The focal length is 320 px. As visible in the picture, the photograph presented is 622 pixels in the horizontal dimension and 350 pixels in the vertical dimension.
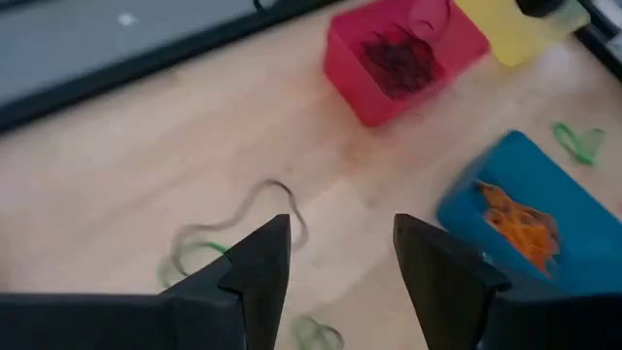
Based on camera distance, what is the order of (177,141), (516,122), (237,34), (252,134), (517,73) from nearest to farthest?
(177,141)
(252,134)
(237,34)
(516,122)
(517,73)

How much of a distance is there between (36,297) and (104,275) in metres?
0.283

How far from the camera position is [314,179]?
13.49 inches

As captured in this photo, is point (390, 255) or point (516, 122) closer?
point (390, 255)

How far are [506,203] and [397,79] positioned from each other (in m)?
0.204

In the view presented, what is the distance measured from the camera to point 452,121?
0.418 meters

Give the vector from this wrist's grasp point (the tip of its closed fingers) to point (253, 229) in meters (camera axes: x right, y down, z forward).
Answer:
(-0.070, 0.032, 0.200)

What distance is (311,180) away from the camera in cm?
34.2

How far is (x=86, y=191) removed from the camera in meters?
0.286

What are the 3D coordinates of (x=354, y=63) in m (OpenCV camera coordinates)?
(0.043, -0.121, 0.333)

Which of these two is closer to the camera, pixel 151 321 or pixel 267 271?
pixel 151 321

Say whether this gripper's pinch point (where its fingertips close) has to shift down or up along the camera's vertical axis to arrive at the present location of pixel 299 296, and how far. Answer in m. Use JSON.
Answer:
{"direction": "down", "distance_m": 0.093}

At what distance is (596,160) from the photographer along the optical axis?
0.456 meters

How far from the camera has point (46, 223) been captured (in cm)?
27.0

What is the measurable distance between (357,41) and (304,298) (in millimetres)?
323

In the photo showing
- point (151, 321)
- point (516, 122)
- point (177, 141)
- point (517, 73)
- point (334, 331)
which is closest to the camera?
point (151, 321)

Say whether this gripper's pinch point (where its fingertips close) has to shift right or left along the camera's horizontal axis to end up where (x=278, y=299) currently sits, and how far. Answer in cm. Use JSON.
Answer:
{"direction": "left", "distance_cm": 2.0}

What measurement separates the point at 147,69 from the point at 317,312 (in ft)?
0.994

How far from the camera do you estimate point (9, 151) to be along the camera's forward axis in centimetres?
28.2

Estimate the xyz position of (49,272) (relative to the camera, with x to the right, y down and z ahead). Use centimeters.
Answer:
(-22.0, 7.9, 25.9)

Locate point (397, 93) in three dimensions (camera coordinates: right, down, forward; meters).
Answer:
(0.109, -0.109, 0.408)

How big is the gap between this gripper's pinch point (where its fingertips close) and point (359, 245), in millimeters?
229

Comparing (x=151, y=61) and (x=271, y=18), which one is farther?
(x=271, y=18)

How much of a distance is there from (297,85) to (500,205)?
279 millimetres

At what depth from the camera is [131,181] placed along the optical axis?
298 mm

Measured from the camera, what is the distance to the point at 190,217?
0.300 m

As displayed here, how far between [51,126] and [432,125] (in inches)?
16.52
